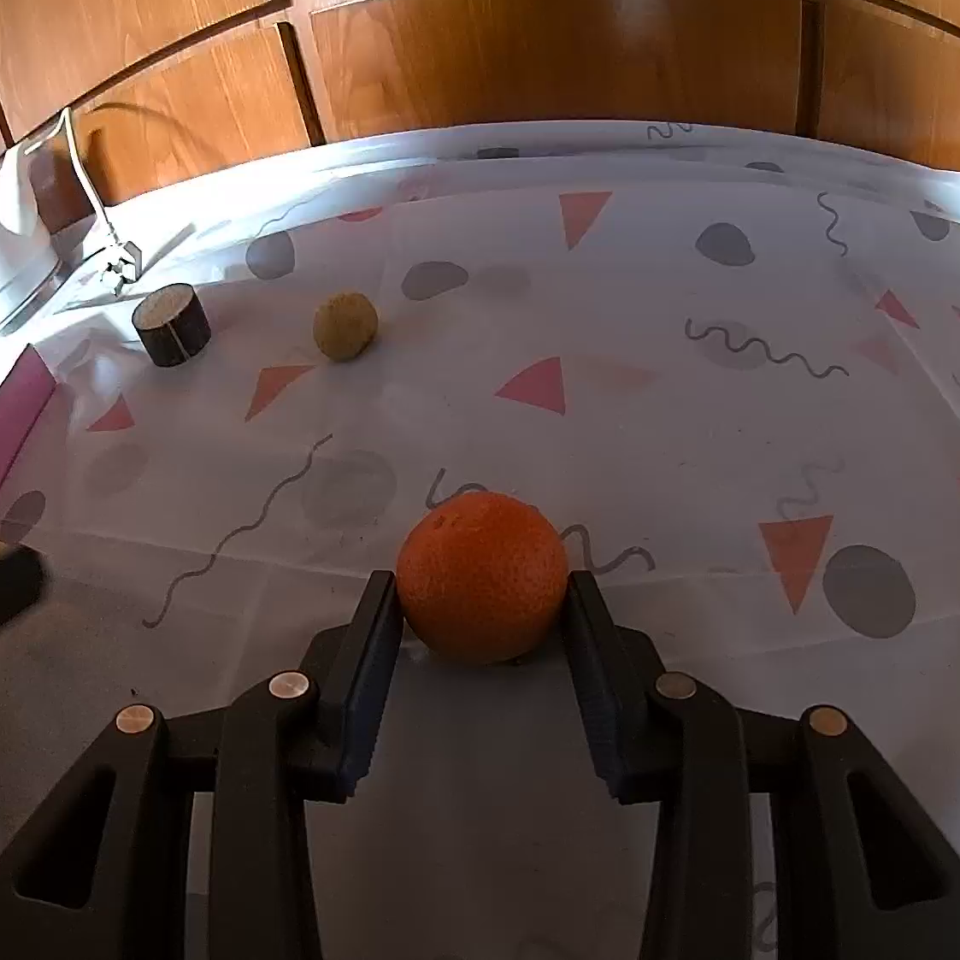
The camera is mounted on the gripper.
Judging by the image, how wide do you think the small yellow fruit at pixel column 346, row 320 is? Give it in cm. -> 2.7 centimetres
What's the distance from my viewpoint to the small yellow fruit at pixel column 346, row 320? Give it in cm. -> 19.4 centimetres
